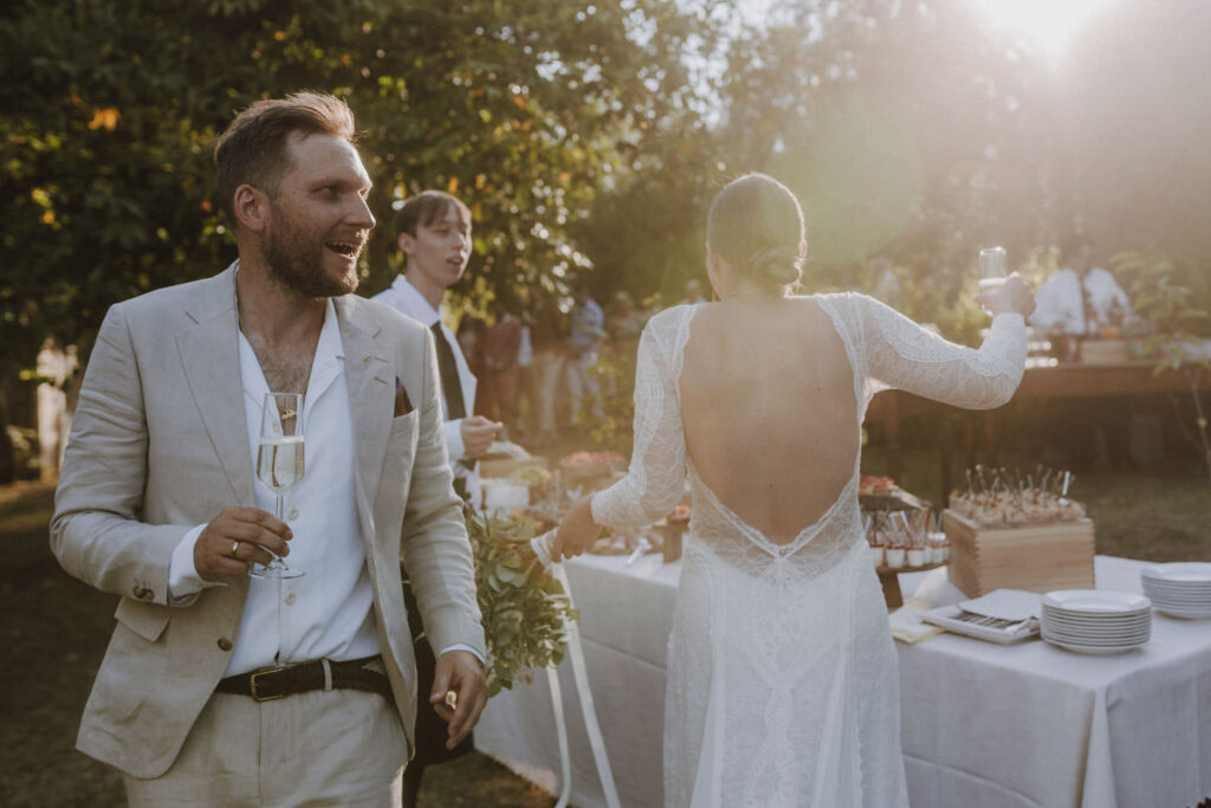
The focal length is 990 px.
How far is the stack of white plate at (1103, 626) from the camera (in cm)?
248.6
